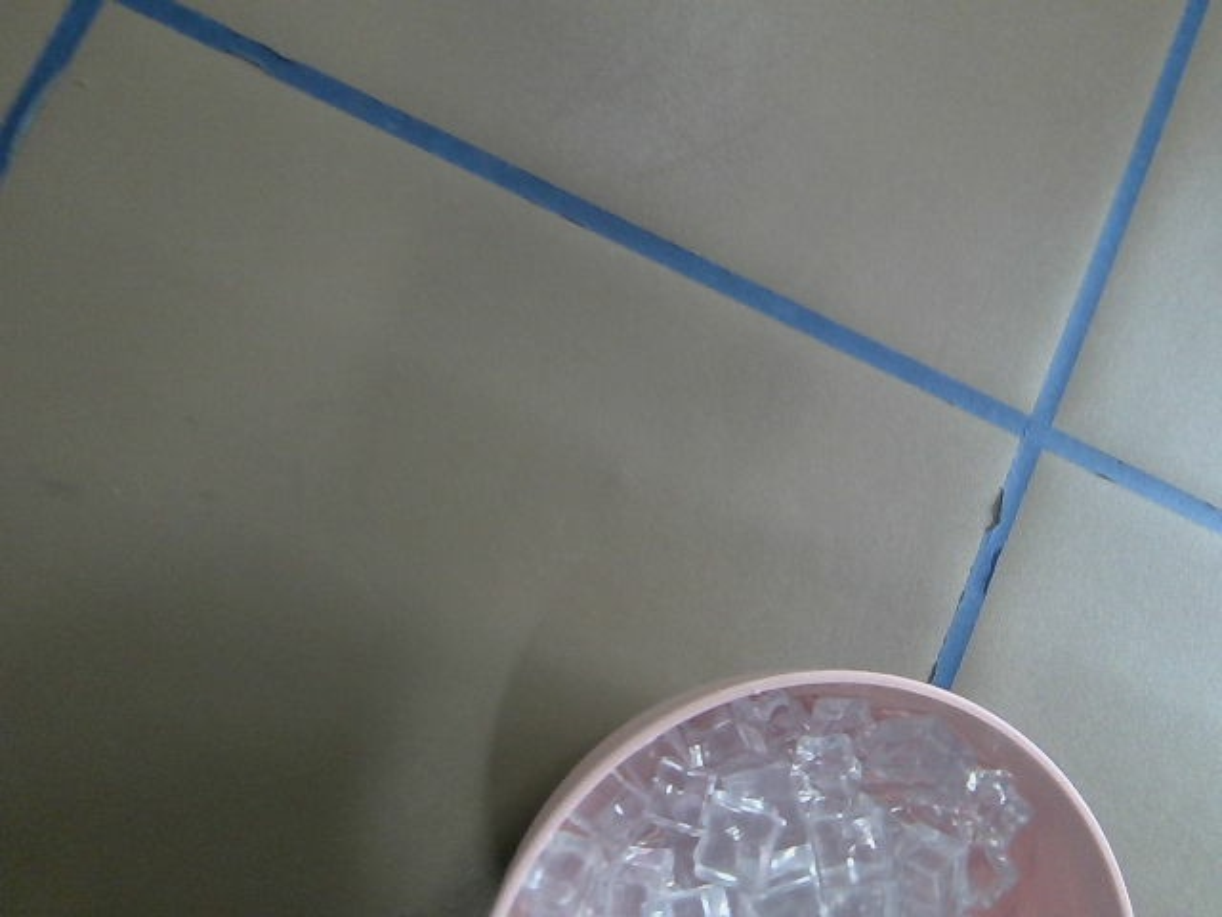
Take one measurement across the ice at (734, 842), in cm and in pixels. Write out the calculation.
True span ≈ 2.2 cm
Edge pixels: (703, 833), (773, 855)
Span in pixels = √((773 − 703)² + (855 − 833)²) = 73 px
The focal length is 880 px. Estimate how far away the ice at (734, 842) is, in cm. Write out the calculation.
Distance = focal length × true span ÷ span in pixels = 880 × 2.2 ÷ 73 = 26.5 cm
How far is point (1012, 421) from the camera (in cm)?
37.2
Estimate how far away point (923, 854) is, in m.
0.290
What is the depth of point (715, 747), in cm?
29.7
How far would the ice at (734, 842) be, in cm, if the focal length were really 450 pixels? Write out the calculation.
Distance = focal length × true span ÷ span in pixels = 450 × 2.2 ÷ 73 = 13.6 cm
